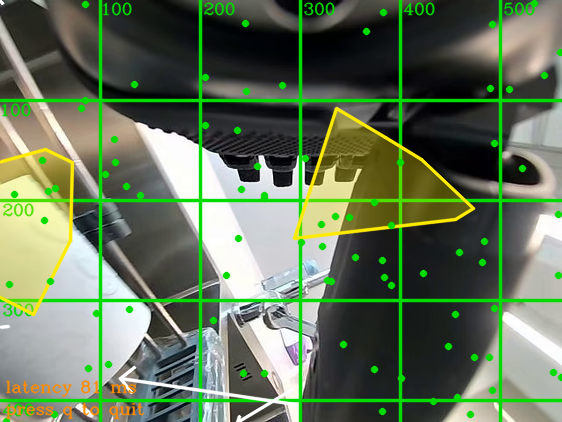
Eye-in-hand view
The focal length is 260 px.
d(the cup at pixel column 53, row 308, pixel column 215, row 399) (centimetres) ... 18.4
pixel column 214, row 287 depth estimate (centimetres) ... 44.8
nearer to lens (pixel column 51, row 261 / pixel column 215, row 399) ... pixel column 51, row 261
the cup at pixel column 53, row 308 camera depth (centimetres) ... 12.9
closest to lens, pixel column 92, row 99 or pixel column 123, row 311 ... pixel column 123, row 311
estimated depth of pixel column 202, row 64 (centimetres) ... 4.2
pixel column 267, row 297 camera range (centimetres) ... 46.1
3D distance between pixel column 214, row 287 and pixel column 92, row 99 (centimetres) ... 30.8
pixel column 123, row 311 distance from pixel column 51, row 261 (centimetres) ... 5.6
